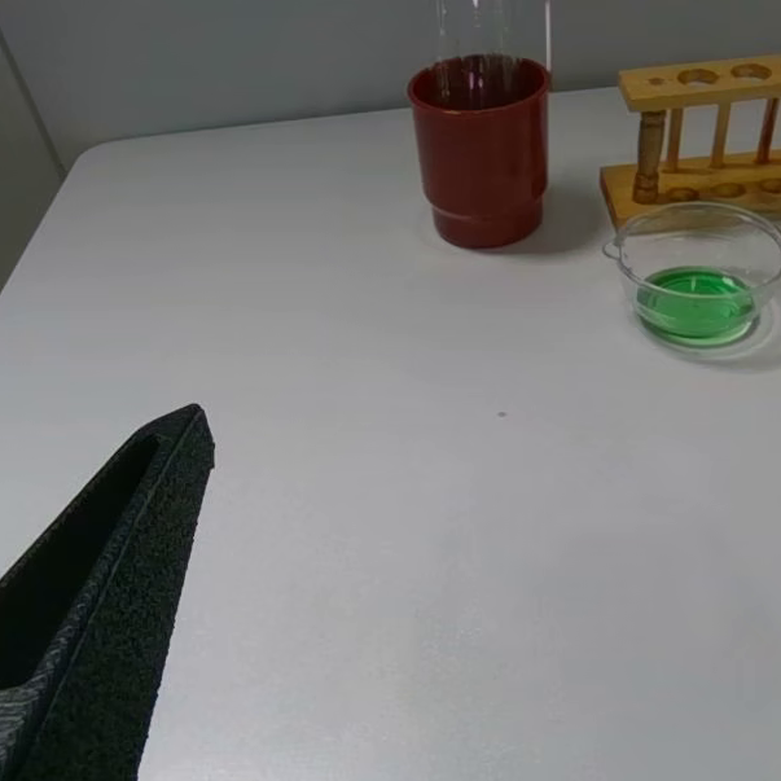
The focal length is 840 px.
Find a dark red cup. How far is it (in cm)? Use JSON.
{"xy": [478, 143], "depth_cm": 46.1}
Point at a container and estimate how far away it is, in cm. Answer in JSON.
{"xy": [703, 257], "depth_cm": 48.4}
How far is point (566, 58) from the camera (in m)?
0.665
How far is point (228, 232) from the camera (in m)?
0.549
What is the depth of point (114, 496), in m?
0.101
